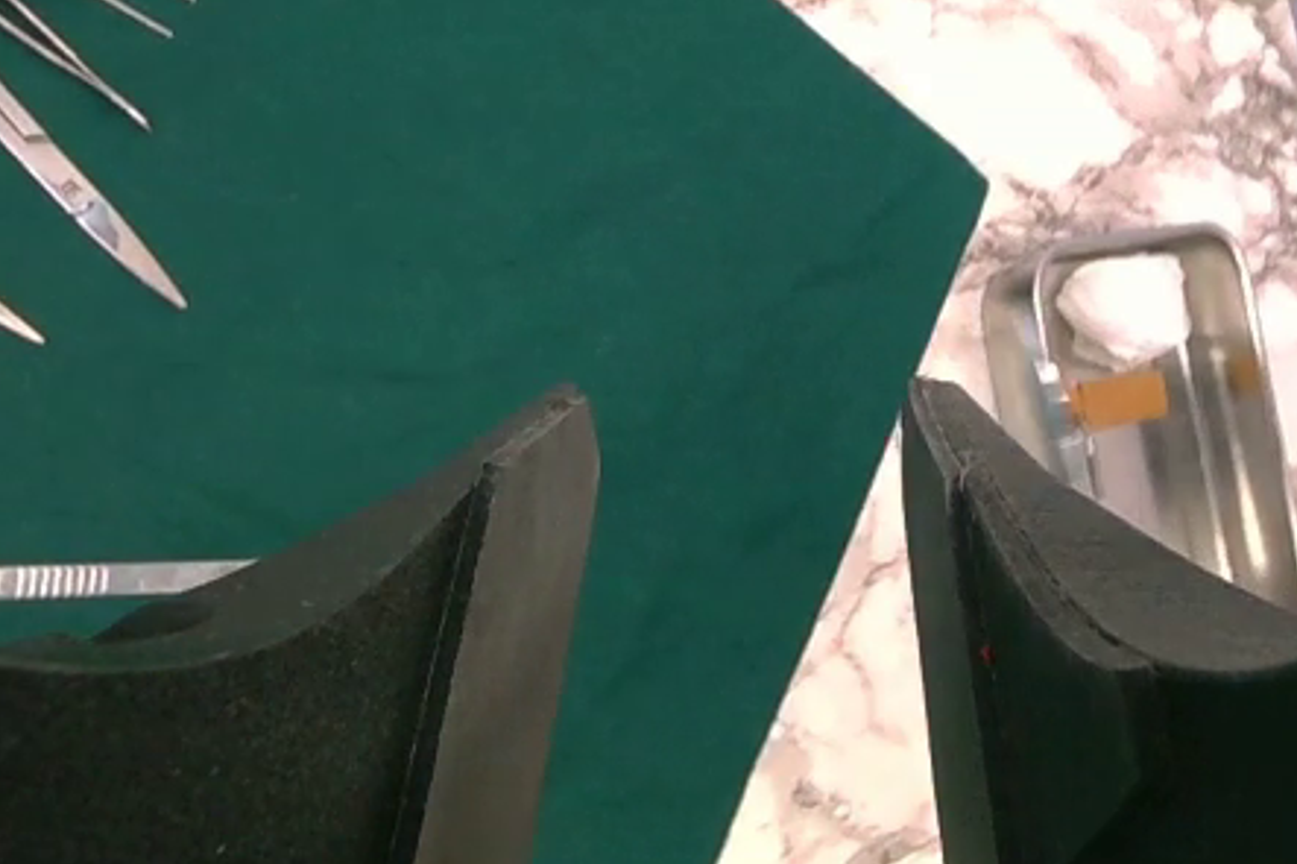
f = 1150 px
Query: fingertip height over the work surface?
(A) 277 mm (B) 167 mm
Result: (A) 277 mm
